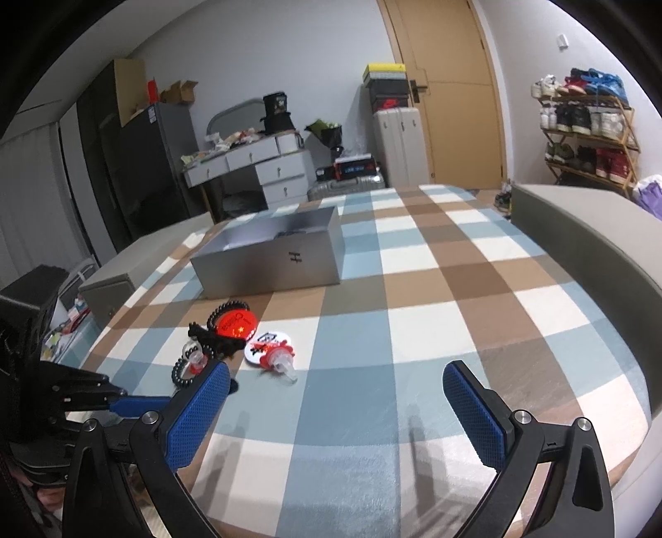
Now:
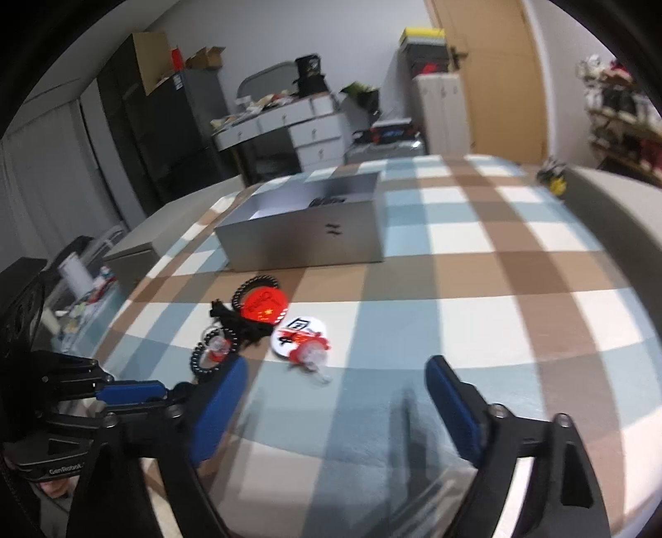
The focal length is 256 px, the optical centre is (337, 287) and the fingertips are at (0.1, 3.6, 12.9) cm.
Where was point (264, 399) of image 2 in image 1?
[240, 401]
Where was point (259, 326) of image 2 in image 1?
[233, 341]
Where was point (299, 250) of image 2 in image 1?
[266, 277]
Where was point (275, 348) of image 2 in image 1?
[248, 357]
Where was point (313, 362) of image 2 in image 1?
[282, 364]
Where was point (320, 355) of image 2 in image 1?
[287, 359]
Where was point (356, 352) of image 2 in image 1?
[319, 356]
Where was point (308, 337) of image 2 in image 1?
[276, 346]
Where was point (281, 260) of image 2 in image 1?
[250, 287]
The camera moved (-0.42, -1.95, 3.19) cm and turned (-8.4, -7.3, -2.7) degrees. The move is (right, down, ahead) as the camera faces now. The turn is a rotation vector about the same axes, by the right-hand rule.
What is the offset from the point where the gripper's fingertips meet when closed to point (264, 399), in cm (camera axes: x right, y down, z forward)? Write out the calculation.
In image 1: (240, 401)
Lens distortion: large, but it has little effect on this depth
With the camera's turn undone = (240, 401) rotated by (8.4, 7.3, 2.7) degrees = (276, 352)
Shift in y = 352 - 399 = -47 px
Pixels from centre = 352 - 287 = 65 px
Depth = (focal length * move down - pixels from centre * move ahead) / shift = (256 * (-1.95) - 65 * 3.19) / (-47) = (-499.2 - 207.35) / (-47) = -706.55 / (-47) = 15.0 cm
Right of the camera ≈ -4.8 cm
Down from the camera ≈ 7.3 cm
Offset = (right, down, depth) - fingertips = (-4.8, 7.3, 15.0) - (0.1, 3.6, 12.9) = (-4.9, 3.7, 2.1) cm
Between the fingers? no
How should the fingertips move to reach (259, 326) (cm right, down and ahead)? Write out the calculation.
In image 1: (233, 341)
Lens distortion: too large to triangulate
Depth ≈ 19.9 cm
Right of the camera ≈ -6.4 cm
Down from the camera ≈ 3.1 cm
Offset = (right, down, depth) - fingertips = (-6.4, 3.1, 19.9) - (0.1, 3.6, 12.9) = (-6.5, -0.5, 7.0) cm
Between the fingers? no
